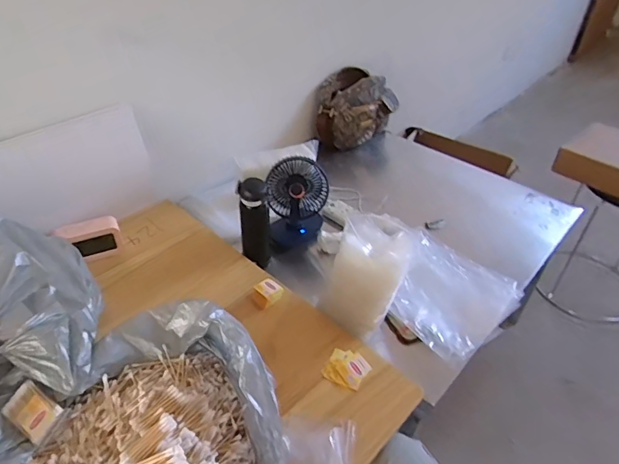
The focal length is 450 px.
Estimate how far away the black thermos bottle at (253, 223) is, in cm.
98.1
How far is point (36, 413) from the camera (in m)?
0.61
